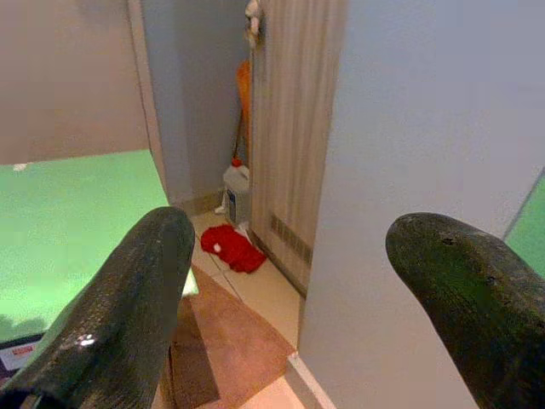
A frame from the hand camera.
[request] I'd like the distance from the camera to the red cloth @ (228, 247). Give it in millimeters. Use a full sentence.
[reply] The depth of the red cloth @ (228, 247) is 1212 millimeters.
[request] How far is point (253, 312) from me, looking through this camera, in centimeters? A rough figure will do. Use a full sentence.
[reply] Looking through the camera, point (253, 312) is about 102 centimeters away.
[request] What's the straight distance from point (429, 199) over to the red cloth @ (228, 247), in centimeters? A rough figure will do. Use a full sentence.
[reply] Going straight from point (429, 199) to the red cloth @ (228, 247) covers 89 centimeters.
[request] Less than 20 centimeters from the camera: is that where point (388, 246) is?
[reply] Yes.
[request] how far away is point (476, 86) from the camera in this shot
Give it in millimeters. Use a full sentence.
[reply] The camera is separated from point (476, 86) by 327 millimeters.
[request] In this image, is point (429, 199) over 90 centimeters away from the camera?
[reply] No.
